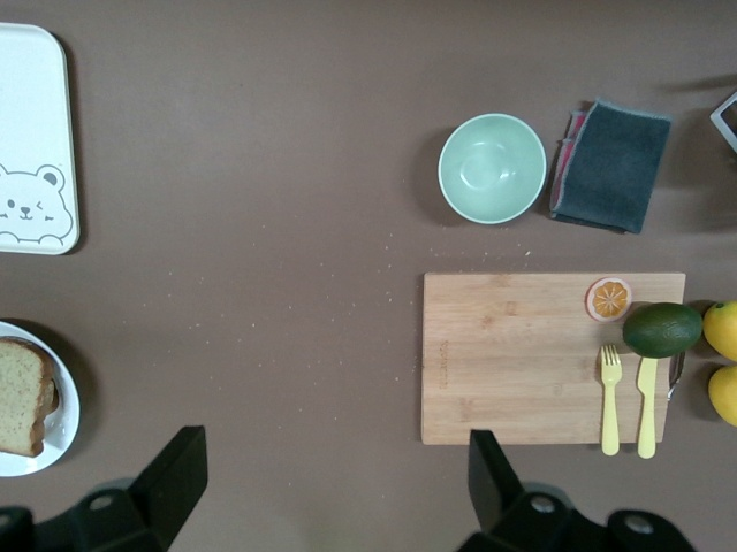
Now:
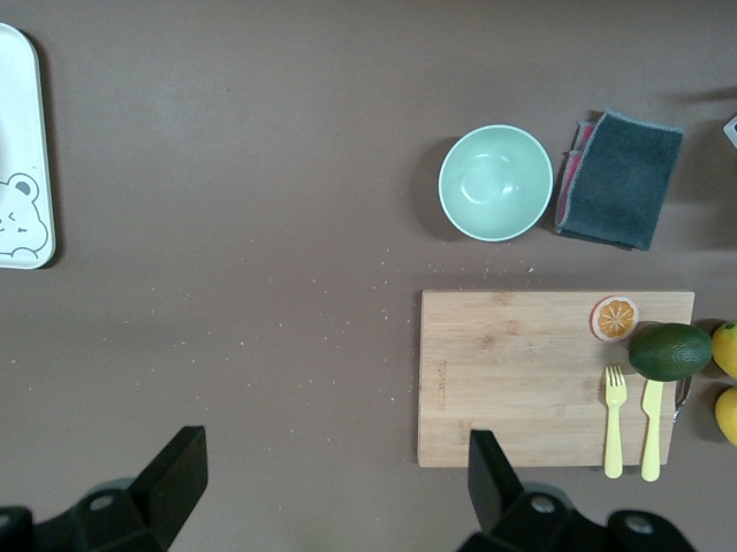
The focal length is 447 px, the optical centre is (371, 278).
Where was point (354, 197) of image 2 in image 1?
[359, 184]
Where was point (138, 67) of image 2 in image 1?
[157, 64]
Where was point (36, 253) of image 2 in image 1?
[61, 240]
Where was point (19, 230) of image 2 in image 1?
[46, 218]
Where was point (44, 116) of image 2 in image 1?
[70, 111]
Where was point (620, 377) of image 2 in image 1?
[615, 356]
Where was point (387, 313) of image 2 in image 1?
[391, 295]
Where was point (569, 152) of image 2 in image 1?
[562, 140]
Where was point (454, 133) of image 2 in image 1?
[453, 123]
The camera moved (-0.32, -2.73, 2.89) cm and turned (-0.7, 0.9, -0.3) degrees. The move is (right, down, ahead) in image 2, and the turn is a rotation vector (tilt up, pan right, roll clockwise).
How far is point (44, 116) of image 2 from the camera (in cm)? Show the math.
Same point in image 1: (70, 111)
Lens distortion: small
Corrected for the turn = (70, 111) rotated by (0.7, -0.9, 0.3) degrees = (59, 101)
Disparity in x = 59 - 44 = 15 px
Pixels from centre = 59 - 371 = -312 px
Depth = (focal length * move right - pixels from centre * move ahead) / disparity = (447 * (-0.32) - (-312) * 2.89) / 15 = (-143.04 - (-901.68)) / 15 = 758.64 / 15 = 50.6 cm
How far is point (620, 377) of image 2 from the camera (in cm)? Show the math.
Same point in image 1: (615, 356)
Lens distortion: small
Corrected for the turn = (615, 356) rotated by (0.7, -0.9, 0.3) degrees = (605, 351)
Disparity in y = 351 - 377 = -26 px
Pixels from centre = 351 - 278 = 73 px
Depth = (focal length * move down - pixels from centre * move ahead) / disparity = (447 * (-2.73) - 73 * 2.89) / (-26) = (-1220.31 - 210.97) / (-26) = -1431.28 / (-26) = 55.0 cm
